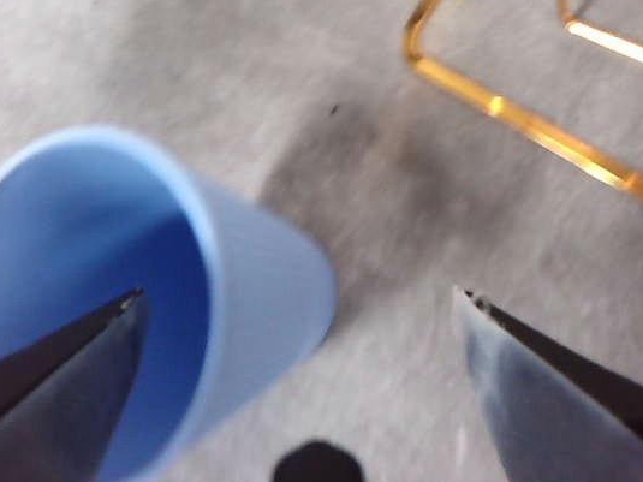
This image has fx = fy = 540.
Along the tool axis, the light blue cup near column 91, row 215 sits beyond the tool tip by 1.8 in.
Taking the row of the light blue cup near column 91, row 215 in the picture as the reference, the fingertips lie below it.
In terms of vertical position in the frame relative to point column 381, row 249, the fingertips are further down.
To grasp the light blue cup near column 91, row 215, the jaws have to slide left.
